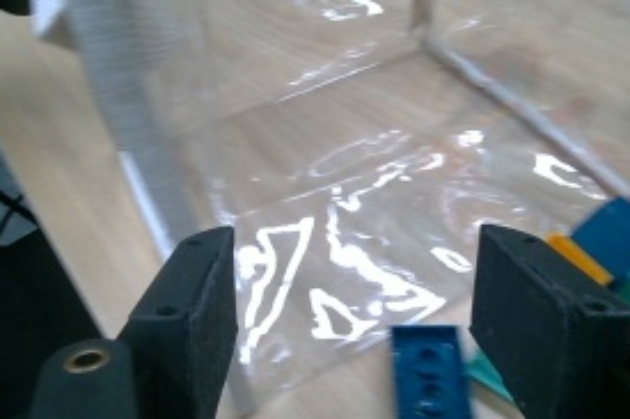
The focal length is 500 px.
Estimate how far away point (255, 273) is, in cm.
26.2
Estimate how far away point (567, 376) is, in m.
0.071
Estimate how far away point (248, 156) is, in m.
0.320
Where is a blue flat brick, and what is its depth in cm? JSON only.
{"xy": [431, 401], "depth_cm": 20.8}
